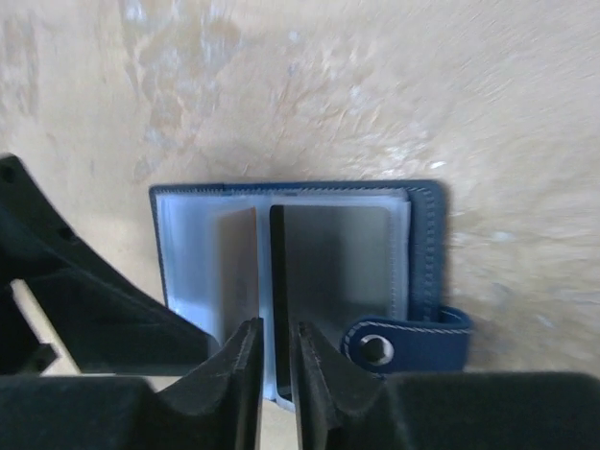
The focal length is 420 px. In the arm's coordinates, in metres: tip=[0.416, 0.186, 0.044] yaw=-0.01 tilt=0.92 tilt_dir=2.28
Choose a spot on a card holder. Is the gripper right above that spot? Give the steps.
Card holder: pixel (286, 251)
Going straight down, the gripper lands at: (323, 292)
Gap right in the image: about -0.019 m
Gap up in the image: about 0.014 m
Image right, in the arm's axes = (cos(yaw), sin(yaw)) = (cos(-0.01), sin(-0.01)) = (1.000, -0.010)
Image up, in the arm's axes = (-sin(yaw), cos(yaw)) = (0.010, 1.000)
Move = gap right * image right + gap up * image up = -0.019 * (1.000, -0.010) + 0.014 * (0.010, 1.000) = (-0.019, 0.014) m
Target = tip + move = (0.416, 0.186) + (-0.019, 0.014) = (0.397, 0.200) m
Distance to move = sqrt((-0.019)^2 + 0.014^2) = 0.024 m
Lined up (within 0.02 m)? 0.024 >= 0.02, so no
